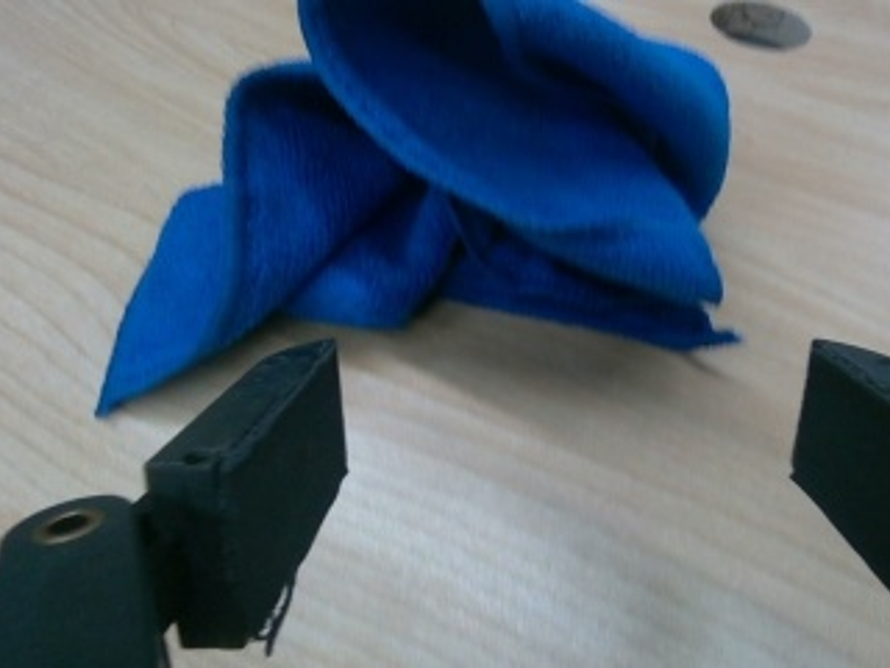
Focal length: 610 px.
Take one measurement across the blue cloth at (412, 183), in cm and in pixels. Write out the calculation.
Real span ≈ 16.5 cm
Edges: (174, 210), (727, 149)
Span in the image = sqrt((727 - 174)^2 + (210 - 149)^2) = 556 px
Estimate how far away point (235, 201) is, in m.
0.141
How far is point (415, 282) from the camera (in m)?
0.167
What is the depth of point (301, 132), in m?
0.148
